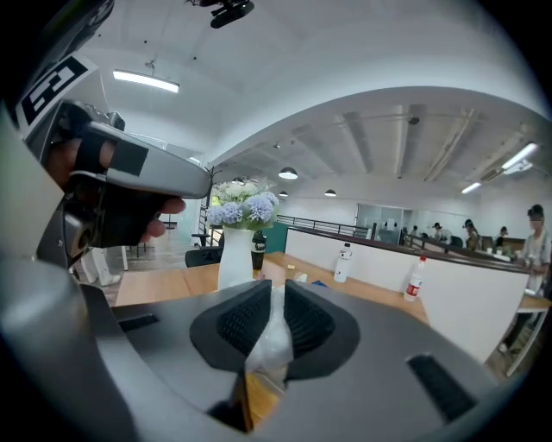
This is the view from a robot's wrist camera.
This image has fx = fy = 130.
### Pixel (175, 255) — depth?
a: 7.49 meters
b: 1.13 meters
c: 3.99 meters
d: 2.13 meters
d

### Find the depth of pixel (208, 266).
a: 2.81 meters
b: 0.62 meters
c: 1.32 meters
b

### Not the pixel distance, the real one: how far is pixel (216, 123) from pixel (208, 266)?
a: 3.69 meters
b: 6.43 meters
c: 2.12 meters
a

